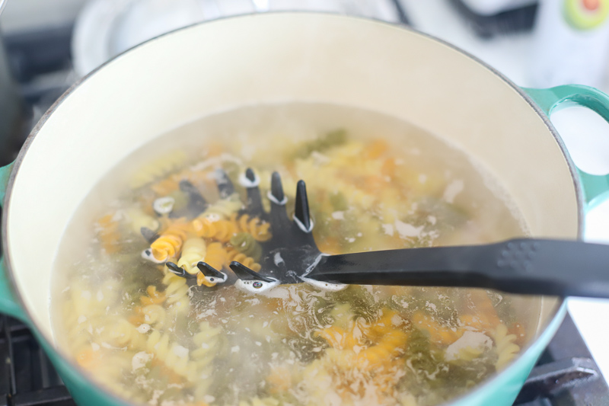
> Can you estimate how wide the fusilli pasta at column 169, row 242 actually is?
1.2 cm
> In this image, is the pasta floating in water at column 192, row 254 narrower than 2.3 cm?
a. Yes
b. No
a. Yes
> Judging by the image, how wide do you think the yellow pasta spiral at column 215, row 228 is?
1.0 cm
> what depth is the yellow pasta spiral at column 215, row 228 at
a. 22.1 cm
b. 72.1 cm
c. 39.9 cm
c. 39.9 cm
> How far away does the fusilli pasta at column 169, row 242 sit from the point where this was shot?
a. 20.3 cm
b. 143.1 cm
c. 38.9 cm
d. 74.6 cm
c. 38.9 cm
